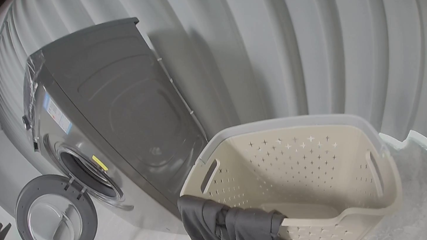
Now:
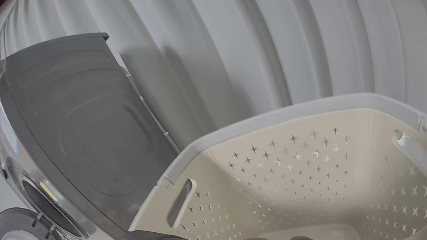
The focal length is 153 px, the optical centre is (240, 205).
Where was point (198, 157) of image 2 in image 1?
[223, 143]
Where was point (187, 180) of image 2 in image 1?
[214, 160]
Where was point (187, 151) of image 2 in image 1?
[215, 139]
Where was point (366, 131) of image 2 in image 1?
[350, 143]
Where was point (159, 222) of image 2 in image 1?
[197, 189]
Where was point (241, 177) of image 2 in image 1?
[253, 160]
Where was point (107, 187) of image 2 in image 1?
[149, 160]
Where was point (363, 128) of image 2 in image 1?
[348, 140]
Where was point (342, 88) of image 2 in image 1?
[355, 88]
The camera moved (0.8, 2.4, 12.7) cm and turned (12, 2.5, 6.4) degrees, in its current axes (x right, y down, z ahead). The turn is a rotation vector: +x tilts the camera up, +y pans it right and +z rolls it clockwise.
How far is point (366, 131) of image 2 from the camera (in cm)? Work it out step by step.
Match in image 1: (350, 143)
Lens distortion: too large to triangulate
Depth ~ 20.7 cm
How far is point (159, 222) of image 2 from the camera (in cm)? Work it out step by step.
Match in image 1: (197, 189)
Lens distortion: too large to triangulate
Depth ~ 21.3 cm
